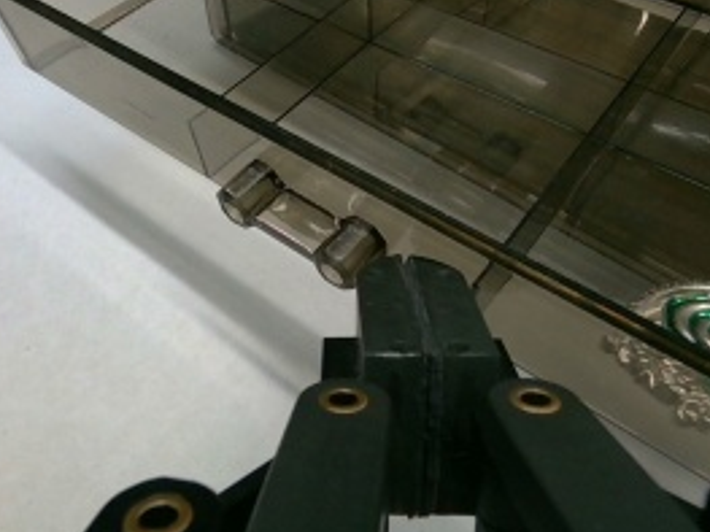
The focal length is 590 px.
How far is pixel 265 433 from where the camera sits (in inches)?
5.27

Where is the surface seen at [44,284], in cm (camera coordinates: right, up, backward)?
(-8.5, -0.5, -16.0)

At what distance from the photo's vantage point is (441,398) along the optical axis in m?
0.071

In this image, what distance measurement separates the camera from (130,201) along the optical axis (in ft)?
0.587

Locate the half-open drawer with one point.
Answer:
(538, 106)

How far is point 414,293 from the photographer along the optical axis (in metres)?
0.085

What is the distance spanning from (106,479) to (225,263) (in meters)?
0.063

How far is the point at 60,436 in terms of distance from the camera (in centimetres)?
13.3

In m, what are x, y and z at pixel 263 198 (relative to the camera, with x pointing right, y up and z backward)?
(-0.017, 0.013, -0.109)

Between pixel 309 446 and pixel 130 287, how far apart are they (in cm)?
11.4

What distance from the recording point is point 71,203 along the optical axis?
0.585ft

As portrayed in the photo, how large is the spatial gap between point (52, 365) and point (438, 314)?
110 millimetres

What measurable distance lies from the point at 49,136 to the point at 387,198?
0.510 ft

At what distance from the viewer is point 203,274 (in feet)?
0.532

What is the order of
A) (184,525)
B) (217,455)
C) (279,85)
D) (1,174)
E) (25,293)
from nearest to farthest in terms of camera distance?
(184,525) → (217,455) → (25,293) → (1,174) → (279,85)

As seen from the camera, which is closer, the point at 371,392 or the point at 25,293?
the point at 371,392

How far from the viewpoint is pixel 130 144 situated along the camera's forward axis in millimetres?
195
